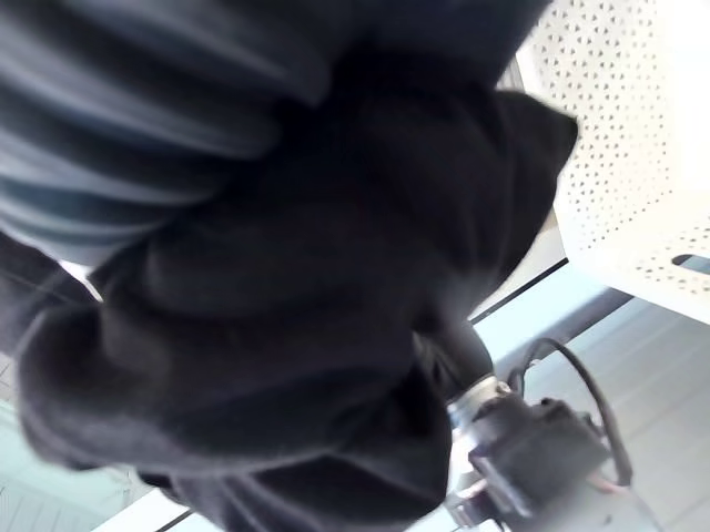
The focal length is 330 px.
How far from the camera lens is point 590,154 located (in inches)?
12.70

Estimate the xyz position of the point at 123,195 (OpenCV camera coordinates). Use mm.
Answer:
(-31, -11, 47)

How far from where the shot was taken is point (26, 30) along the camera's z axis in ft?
0.11

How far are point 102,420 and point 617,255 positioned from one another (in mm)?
449

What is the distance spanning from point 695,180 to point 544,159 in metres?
0.35

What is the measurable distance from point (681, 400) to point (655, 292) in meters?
0.24

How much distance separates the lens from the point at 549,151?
9.9cm

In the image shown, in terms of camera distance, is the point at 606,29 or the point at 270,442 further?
the point at 606,29

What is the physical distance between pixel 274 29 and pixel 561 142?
101mm

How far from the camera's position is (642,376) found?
0.48 metres

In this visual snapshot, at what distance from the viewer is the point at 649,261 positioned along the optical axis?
340 mm

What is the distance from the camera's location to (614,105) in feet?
0.99

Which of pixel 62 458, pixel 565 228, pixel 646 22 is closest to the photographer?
pixel 62 458

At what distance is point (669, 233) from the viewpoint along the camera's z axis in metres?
0.34

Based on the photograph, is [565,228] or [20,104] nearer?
[20,104]

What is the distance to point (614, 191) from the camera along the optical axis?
1.104 feet

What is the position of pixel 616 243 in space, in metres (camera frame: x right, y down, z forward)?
(0.289, -0.036, 0.356)

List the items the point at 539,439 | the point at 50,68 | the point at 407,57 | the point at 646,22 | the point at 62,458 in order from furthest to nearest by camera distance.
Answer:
the point at 646,22, the point at 539,439, the point at 62,458, the point at 407,57, the point at 50,68

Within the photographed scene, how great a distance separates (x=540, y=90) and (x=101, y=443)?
14.94 inches

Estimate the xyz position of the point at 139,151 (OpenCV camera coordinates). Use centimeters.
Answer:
(-2.7, -1.6, 4.4)

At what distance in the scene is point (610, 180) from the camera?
0.33 metres

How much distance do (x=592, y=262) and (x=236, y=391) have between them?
0.42m

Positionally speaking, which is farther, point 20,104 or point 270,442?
point 270,442
